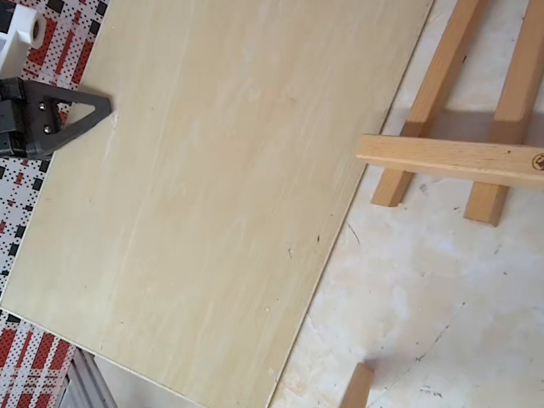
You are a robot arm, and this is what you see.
The spot at pixel (79,260) appears at a camera distance of 16 in.
The camera sees the spot at pixel (329,181) at a depth of 16 in.
Seen from the camera, the spot at pixel (185,253) lies at a depth of 16 in.
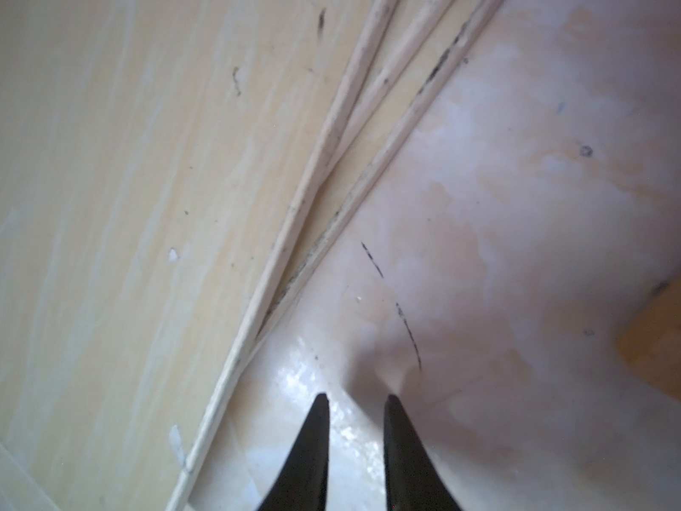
The spot at pixel (441,127) appears at a camera distance of 4 in.
The camera sees the spot at pixel (604,383) at a depth of 3 in.
Seen from the camera, the spot at pixel (576,137) lies at a depth of 3 in.
